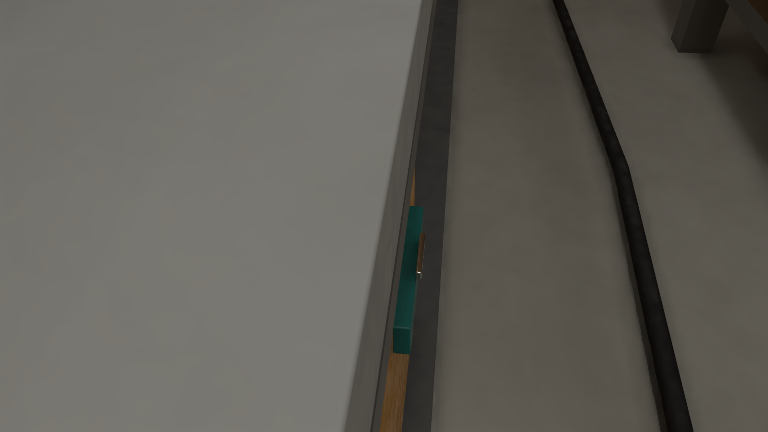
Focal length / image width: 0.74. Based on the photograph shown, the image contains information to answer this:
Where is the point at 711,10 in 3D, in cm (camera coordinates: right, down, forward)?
(98.6, -61.9, 172.4)

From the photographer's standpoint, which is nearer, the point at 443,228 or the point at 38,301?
the point at 38,301

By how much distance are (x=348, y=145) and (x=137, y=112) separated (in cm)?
8.4

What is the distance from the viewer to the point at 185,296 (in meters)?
0.148

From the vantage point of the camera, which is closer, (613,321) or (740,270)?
(613,321)

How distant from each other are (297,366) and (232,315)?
23mm

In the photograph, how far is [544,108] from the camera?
1606mm

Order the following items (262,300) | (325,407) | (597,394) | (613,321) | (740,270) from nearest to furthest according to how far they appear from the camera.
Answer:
(325,407) < (262,300) < (597,394) < (613,321) < (740,270)

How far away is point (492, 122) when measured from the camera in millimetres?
1561

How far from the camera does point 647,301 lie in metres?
1.041

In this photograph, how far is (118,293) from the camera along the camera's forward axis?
14.9 centimetres

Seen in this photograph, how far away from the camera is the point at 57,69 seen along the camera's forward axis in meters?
0.242

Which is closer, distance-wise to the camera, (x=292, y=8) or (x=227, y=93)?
(x=227, y=93)

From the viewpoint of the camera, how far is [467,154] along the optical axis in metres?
1.457

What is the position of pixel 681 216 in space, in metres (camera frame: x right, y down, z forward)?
(0.658, 0.001, 1.266)

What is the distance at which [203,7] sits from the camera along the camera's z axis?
0.286 m

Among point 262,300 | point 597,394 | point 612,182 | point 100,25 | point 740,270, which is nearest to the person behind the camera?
point 262,300

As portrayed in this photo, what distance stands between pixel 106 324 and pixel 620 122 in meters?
1.594

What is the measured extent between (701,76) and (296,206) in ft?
6.126

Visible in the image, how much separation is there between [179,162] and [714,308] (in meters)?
1.141

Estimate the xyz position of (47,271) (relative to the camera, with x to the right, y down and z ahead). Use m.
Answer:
(-0.092, 0.015, 0.156)

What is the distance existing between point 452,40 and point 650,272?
1.072 m

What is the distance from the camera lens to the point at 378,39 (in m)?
0.254
